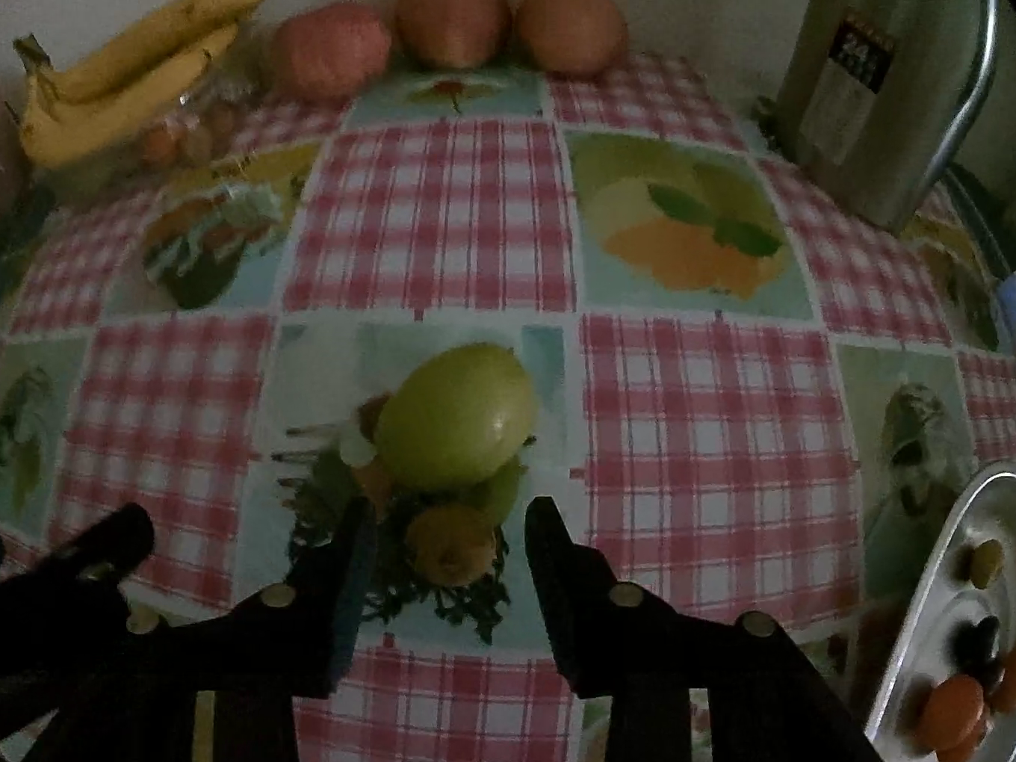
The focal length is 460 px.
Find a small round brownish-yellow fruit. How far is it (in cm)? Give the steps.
Location: (450, 541)
Edges: (406, 545), (495, 545)
Size in the image = 495 − 406 = 89 px
Real size ≈ 2.6 cm
Distance = focal length × real size / size in the image = 460 × 2.6 / 89 = 13.4 cm
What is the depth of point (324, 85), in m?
0.23
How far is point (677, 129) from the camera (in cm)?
20.9
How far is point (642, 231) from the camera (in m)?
0.18
